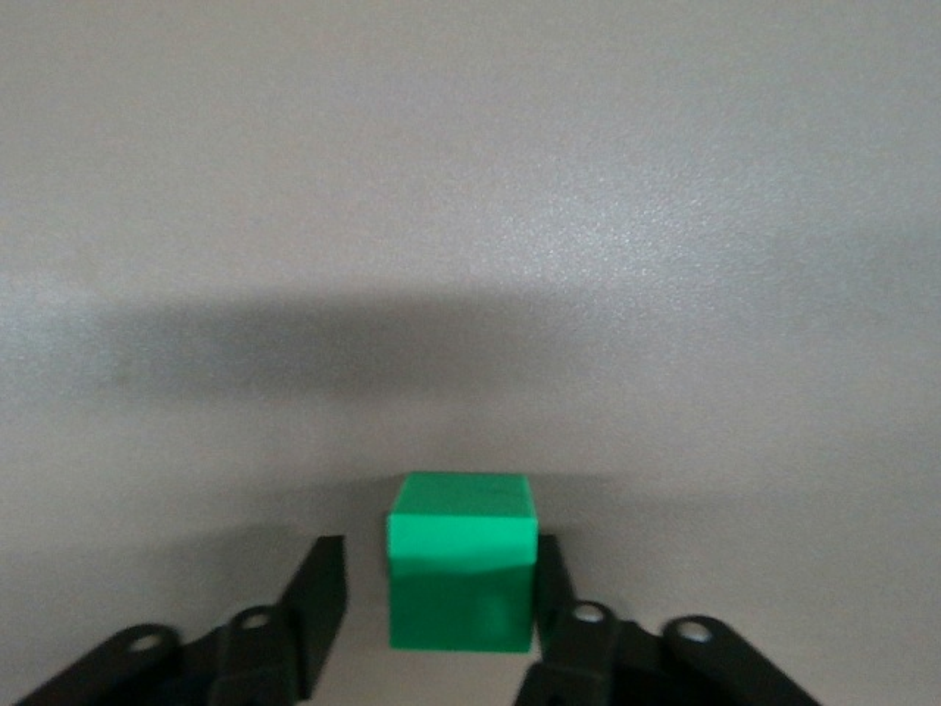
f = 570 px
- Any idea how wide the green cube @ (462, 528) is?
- 1.4 inches
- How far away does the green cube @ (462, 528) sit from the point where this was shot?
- 5.3 inches
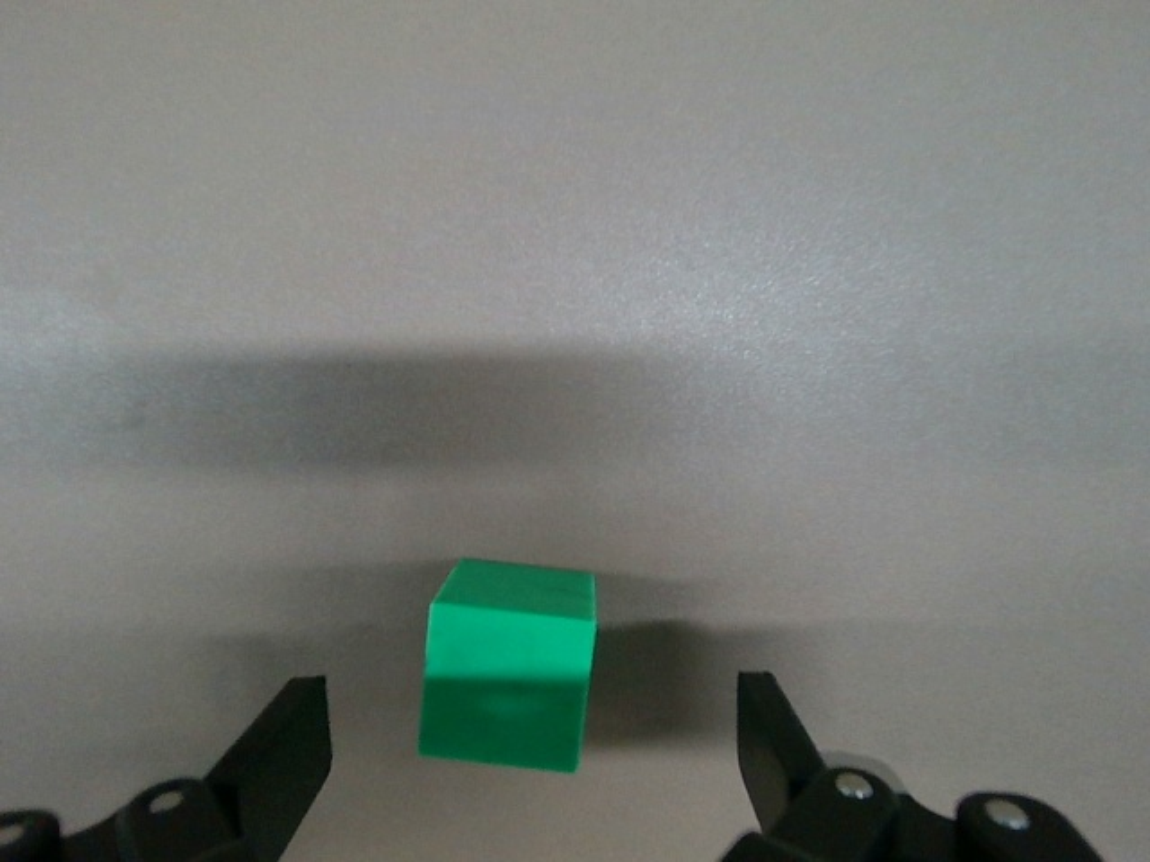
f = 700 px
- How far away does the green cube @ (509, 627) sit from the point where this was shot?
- 5.8 inches
